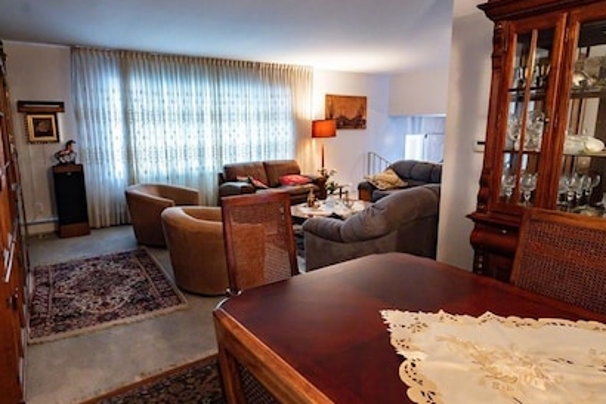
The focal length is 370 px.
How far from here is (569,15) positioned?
1945mm

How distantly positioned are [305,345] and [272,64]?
18.9ft

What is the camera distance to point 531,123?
2180 millimetres

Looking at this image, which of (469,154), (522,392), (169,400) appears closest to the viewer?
(522,392)

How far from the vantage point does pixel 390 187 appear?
6.27m

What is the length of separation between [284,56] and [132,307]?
424cm

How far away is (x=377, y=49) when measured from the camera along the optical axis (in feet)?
16.8

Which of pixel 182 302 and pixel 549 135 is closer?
pixel 549 135

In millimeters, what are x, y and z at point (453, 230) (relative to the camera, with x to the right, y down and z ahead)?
(1115, 204, 3013)

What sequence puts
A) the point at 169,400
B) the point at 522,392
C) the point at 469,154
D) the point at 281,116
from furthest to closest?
1. the point at 281,116
2. the point at 469,154
3. the point at 169,400
4. the point at 522,392

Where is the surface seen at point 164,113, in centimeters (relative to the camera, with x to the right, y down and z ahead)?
(-204, -130, 514)

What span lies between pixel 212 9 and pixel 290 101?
3.42 meters

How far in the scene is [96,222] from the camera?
4.79m

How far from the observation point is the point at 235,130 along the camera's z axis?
5932mm

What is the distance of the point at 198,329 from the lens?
251 centimetres

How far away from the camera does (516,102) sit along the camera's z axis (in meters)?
2.19

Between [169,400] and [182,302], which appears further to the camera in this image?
[182,302]

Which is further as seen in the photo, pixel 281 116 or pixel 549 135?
pixel 281 116

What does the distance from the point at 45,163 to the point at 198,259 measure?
308cm

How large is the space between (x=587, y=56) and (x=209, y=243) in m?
2.55

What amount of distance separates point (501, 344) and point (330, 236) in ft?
6.39

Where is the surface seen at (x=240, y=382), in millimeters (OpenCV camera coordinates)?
(-115, 314, 655)

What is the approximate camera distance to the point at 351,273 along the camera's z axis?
1.58m
